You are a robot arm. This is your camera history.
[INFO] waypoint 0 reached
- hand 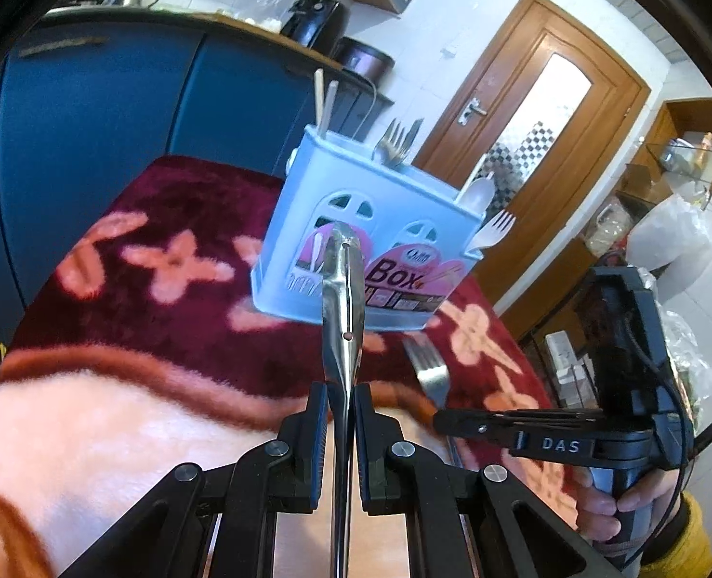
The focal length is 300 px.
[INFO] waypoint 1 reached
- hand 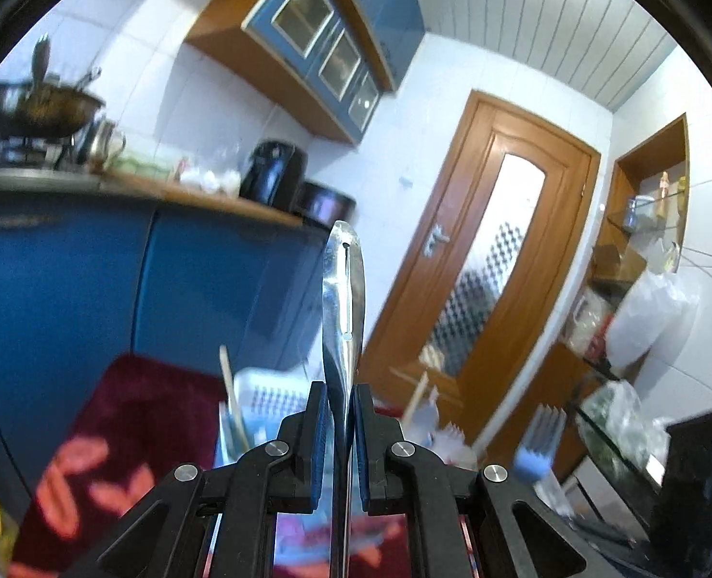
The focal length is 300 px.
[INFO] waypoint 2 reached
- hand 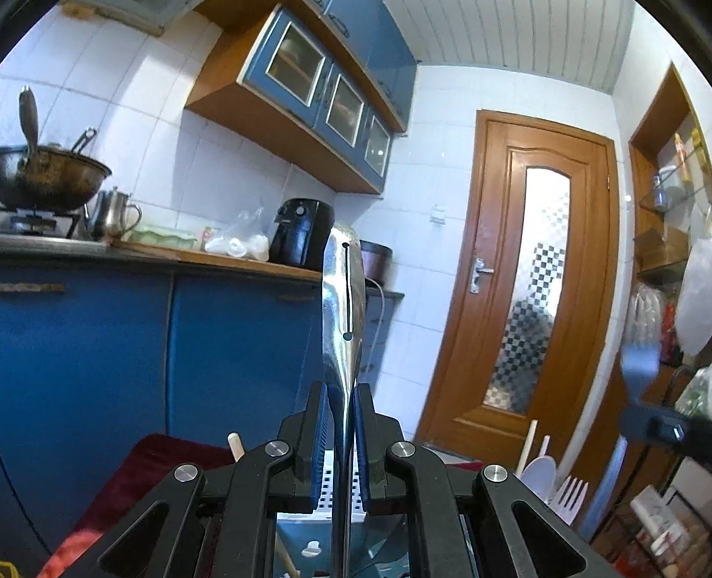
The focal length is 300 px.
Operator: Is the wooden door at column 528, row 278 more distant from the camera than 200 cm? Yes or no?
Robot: No
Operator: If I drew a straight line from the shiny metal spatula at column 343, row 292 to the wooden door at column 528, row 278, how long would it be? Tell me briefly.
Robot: Straight line: 145.7 cm.
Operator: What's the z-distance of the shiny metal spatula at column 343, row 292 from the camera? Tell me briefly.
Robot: About 13.6 cm.
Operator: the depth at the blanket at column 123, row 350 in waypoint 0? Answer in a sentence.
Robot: Its depth is about 13.6 cm.
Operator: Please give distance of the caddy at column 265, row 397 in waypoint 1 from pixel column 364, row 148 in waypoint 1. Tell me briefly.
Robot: Best guess: 157.8 cm.
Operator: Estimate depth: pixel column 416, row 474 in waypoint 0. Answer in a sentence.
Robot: That's 6.5 cm.
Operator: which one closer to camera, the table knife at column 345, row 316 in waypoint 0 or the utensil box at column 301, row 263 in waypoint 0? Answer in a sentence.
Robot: The table knife is closer to the camera.
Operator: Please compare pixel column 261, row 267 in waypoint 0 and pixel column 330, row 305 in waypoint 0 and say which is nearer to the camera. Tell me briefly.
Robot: Should be pixel column 330, row 305 in waypoint 0.
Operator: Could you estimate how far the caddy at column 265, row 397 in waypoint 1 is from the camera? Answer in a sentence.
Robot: That's 34.6 cm.
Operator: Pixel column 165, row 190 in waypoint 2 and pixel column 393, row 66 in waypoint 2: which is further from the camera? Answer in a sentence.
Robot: I think pixel column 393, row 66 in waypoint 2.
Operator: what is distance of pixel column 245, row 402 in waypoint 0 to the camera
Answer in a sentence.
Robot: It's roughly 15.8 cm from the lens.
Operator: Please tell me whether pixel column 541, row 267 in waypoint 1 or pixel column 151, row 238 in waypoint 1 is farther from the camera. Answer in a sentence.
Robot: I'd go with pixel column 541, row 267 in waypoint 1.
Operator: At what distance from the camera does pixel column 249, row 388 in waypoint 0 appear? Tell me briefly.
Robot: Looks like 16.7 cm.
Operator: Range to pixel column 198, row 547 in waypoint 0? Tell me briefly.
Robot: 4.0 cm from the camera.
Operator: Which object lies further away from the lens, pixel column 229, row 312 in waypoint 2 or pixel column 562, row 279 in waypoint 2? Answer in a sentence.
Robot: Pixel column 562, row 279 in waypoint 2 is further.
